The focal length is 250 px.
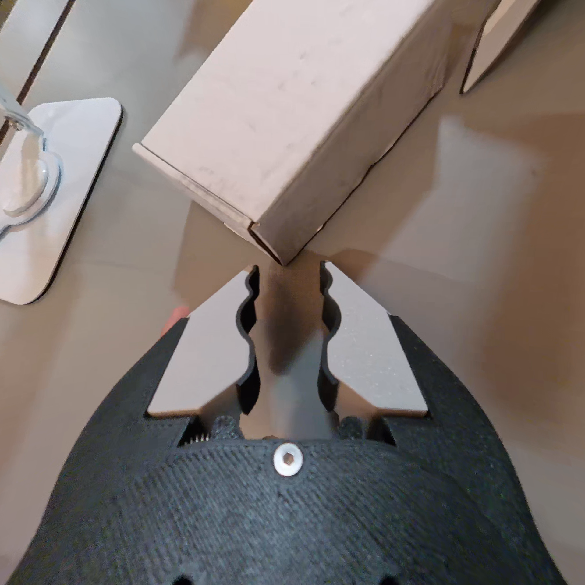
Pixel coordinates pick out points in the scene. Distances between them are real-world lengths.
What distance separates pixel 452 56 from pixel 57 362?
36.5cm

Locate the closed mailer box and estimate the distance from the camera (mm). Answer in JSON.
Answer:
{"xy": [285, 111], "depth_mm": 121}

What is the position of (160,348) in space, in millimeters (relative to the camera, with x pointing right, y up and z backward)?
(-43, -18, -81)

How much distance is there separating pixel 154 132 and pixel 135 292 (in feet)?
0.373

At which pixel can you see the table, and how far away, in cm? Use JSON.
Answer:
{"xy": [474, 285], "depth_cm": 12.9}

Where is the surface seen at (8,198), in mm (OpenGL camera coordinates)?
(-291, 96, -251)

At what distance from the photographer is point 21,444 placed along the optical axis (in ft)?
0.614

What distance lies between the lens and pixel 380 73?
0.113 metres

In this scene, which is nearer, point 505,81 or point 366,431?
point 366,431

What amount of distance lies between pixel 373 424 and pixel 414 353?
28mm

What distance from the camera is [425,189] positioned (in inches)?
5.82

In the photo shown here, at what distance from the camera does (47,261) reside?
0.224 meters

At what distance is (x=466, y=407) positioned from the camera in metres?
0.064

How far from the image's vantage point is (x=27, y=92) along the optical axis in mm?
322

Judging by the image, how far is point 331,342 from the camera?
0.083m

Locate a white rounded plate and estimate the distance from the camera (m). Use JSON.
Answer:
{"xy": [72, 189], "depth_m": 0.240}

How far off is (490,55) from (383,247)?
0.119m

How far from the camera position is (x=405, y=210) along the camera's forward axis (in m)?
0.148

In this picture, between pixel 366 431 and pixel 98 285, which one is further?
pixel 98 285
